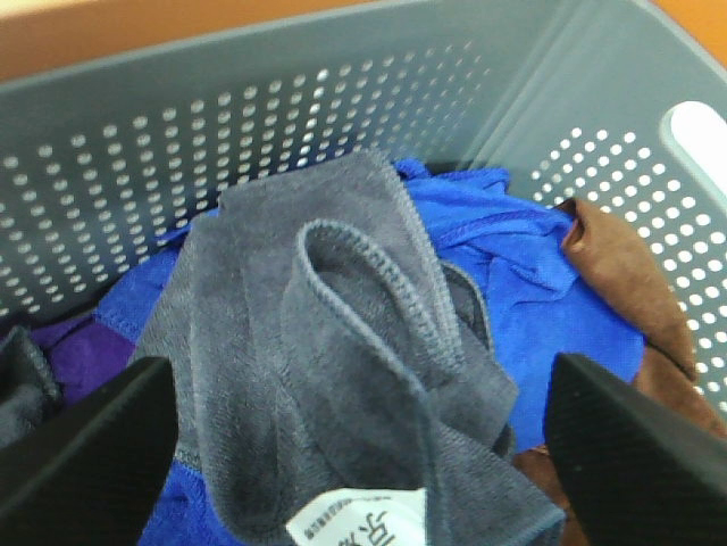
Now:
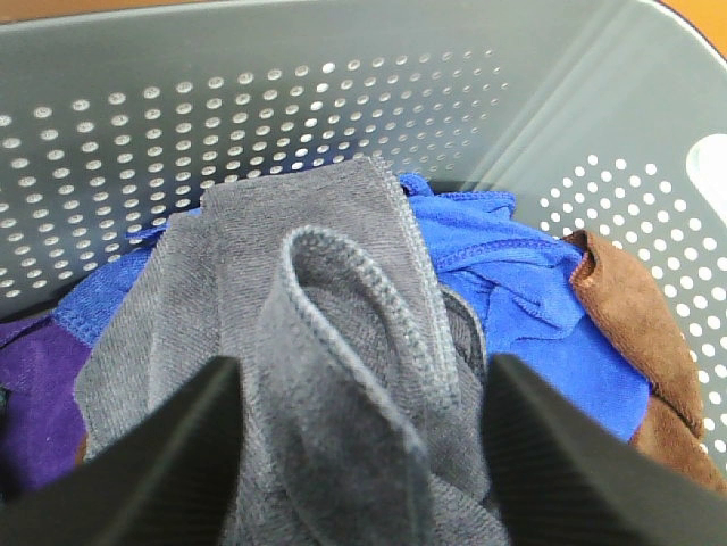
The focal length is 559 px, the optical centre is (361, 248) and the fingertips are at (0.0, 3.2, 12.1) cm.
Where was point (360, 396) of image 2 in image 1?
[373, 357]
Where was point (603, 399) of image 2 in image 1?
[601, 351]
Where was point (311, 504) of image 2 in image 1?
[341, 452]
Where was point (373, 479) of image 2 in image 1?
[389, 424]
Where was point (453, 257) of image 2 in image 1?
[453, 234]
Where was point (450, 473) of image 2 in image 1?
[461, 425]
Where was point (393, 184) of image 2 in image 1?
[391, 173]
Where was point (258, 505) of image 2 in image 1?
[296, 458]
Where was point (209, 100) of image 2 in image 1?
[220, 114]
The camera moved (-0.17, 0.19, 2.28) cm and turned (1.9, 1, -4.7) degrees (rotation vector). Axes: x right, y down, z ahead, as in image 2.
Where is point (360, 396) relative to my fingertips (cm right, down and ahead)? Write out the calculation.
Same point in image 1: (373, 357)
Lens distortion: small
Without the rotation = (373, 357) rotated by (-1.9, -1, 4.7) degrees = (354, 377)
Shift in y = 377 - 396 = -19 px
Pixels from centre = 377 - 248 = 129 px
Depth = (focal length * move down - pixels from centre * move ahead) / shift = (559 * 0.19 - 129 * 2.28) / (-19) = (106.21 - 294.12) / (-19) = -187.91 / (-19) = 9.9 cm
Right of the camera = (x - centre x) * depth / focal length = (360 - 361) * 9.9 / 559 = 0.0 cm
Down from the camera = (y - centre y) * depth / focal length = (396 - 248) * 9.9 / 559 = 2.6 cm
From the fingertips = (right, down, depth) - fingertips = (0.0, 2.6, 9.9) - (0.0, 3.2, 12.1) = (0.0, -0.6, -2.2) cm
Between the fingers? maybe
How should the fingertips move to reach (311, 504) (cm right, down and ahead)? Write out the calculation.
Same point in image 1: (341, 452)
Lens distortion: small
Without the rotation = (341, 452) rotated by (-1.9, -1, 4.7) degrees = (313, 471)
Shift in y = 471 - 504 = -33 px
Pixels from centre = 471 - 248 = 223 px
Depth = (focal length * move down - pixels from centre * move ahead) / shift = (559 * 0.19 - 223 * 2.28) / (-33) = (106.21 - 508.44) / (-33) = -402.23 / (-33) = 12.2 cm
Right of the camera = (x - centre x) * depth / focal length = (311 - 361) * 12.2 / 559 = -1.1 cm
Down from the camera = (y - centre y) * depth / focal length = (504 - 248) * 12.2 / 559 = 5.6 cm
From the fingertips = (right, down, depth) - fingertips = (-1.1, 5.6, 12.2) - (0.0, 3.2, 12.1) = (-1.1, 2.4, 0.1) cm
Between the fingers? no
